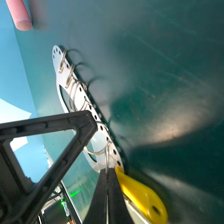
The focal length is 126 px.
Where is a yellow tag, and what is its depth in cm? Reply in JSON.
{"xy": [140, 193], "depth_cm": 7.7}
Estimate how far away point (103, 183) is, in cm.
7.6
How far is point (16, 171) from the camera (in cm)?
7.5
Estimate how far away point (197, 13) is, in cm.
4.0
